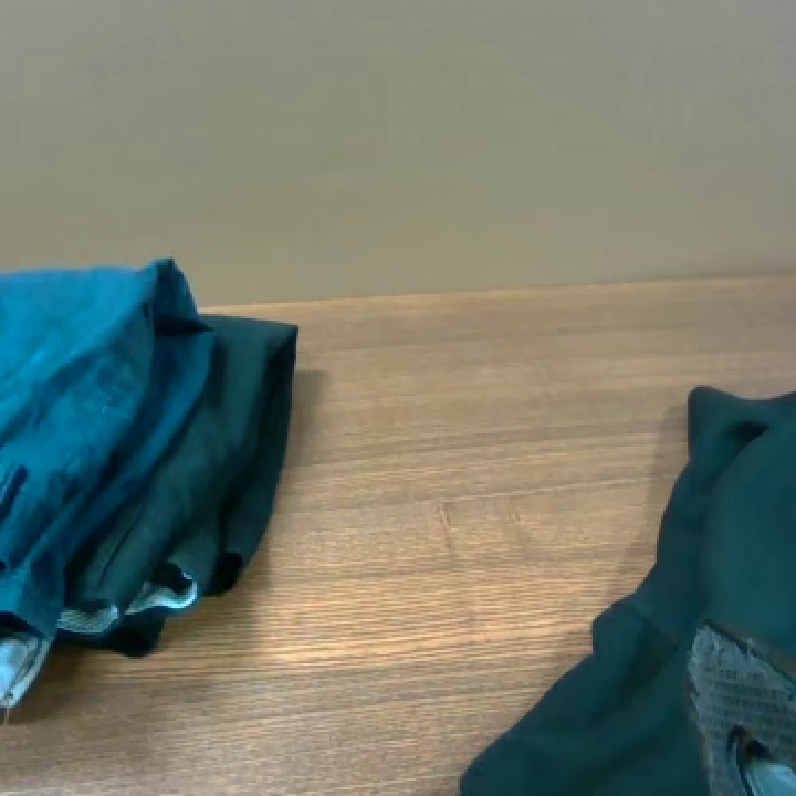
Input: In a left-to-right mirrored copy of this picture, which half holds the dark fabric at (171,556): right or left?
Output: Right
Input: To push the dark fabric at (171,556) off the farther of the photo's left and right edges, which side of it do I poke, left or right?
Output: Left
